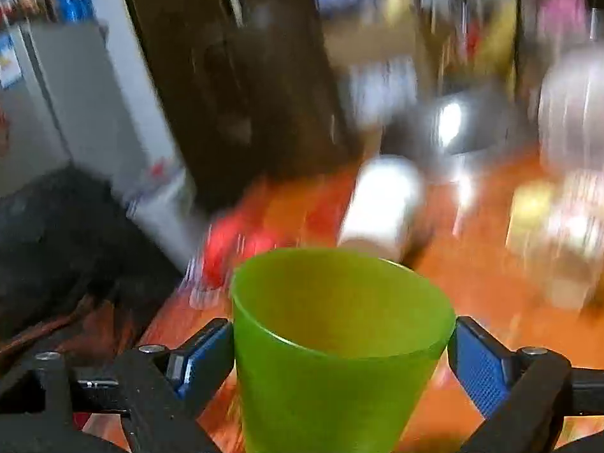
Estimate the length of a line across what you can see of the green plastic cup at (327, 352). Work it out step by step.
True size ≈ 5.5 cm
Edges: (236, 352), (441, 352)
Apparent size = 441 − 236 = 205 px
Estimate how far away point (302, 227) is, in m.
0.532
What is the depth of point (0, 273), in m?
0.920
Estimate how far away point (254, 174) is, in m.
1.362
